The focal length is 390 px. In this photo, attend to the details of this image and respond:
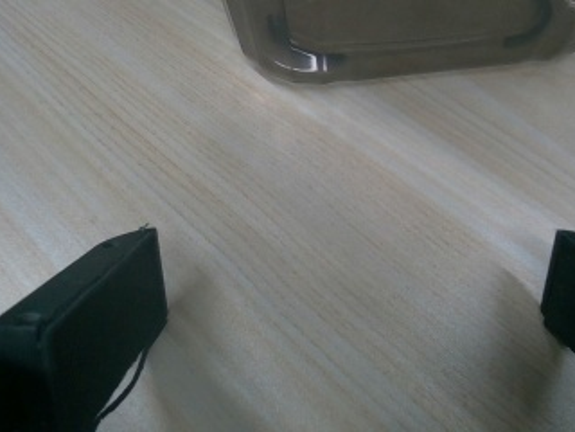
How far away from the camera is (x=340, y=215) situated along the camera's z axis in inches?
4.31

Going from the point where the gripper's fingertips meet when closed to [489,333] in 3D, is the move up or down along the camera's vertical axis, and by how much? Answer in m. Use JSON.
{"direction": "down", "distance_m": 0.023}

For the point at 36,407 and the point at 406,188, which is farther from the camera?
the point at 406,188

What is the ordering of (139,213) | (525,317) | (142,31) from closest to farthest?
1. (525,317)
2. (139,213)
3. (142,31)

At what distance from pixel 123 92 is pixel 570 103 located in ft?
0.489

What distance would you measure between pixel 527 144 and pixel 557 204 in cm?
2.1

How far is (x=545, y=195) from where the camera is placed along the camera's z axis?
0.107m

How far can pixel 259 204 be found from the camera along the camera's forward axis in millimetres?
113

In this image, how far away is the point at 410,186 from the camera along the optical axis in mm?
112

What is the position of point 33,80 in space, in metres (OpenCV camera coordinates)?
(-0.087, -0.047, 0.141)

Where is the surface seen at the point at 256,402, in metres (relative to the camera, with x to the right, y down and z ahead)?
(-0.007, 0.043, 0.090)

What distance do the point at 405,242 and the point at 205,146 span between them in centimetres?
6.7

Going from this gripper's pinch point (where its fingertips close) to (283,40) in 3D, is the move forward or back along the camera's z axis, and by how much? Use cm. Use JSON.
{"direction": "forward", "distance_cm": 2.7}

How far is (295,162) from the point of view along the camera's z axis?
4.66 inches

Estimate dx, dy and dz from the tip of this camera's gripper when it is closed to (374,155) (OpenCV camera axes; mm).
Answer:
(9, -25, 6)

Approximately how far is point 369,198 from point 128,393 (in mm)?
78

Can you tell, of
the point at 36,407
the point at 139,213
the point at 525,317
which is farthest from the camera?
the point at 139,213

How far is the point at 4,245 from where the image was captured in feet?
0.370

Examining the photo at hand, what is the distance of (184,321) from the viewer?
0.328 ft

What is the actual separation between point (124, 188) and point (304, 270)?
5.9 cm

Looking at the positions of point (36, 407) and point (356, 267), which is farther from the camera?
point (356, 267)

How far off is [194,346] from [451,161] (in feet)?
0.291

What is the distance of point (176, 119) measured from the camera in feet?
0.422

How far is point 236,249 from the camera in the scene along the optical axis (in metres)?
0.107

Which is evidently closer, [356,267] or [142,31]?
[356,267]

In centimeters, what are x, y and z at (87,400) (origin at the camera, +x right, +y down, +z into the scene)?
(-3.1, 2.9, 6.3)

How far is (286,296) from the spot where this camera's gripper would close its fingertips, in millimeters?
25
